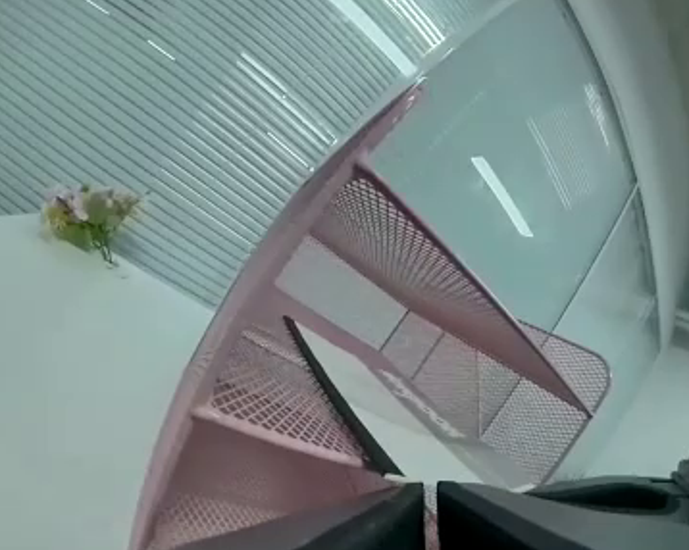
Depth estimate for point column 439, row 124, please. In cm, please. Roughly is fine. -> 73 cm
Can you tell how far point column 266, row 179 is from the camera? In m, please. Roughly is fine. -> 0.65 m
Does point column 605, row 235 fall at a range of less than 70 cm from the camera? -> no
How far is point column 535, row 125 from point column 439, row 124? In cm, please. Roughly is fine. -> 40 cm
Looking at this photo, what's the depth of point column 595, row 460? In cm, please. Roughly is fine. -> 167 cm
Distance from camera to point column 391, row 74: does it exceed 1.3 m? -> no
